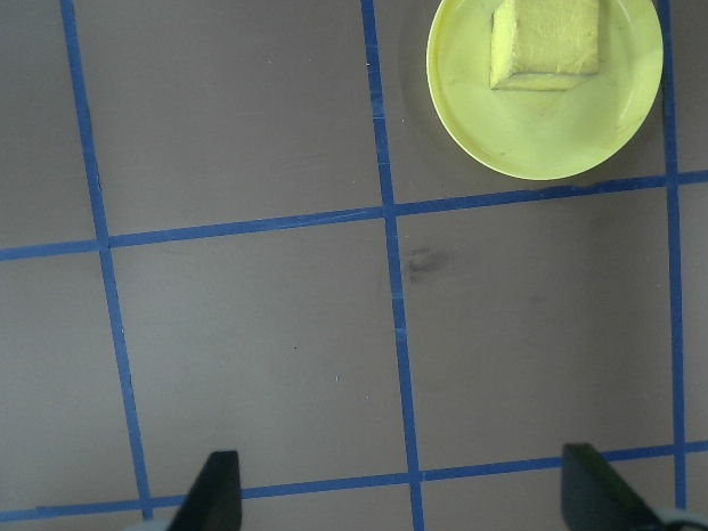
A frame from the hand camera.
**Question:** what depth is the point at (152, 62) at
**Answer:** 43.0 cm

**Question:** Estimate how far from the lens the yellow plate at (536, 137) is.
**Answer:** 43.1 cm

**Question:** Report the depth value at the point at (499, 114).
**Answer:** 42.9 cm

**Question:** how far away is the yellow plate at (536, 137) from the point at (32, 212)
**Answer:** 42.7 cm

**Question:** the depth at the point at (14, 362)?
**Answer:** 46.6 cm

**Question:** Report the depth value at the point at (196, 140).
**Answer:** 43.8 cm

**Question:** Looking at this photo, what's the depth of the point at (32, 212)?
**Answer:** 44.8 cm

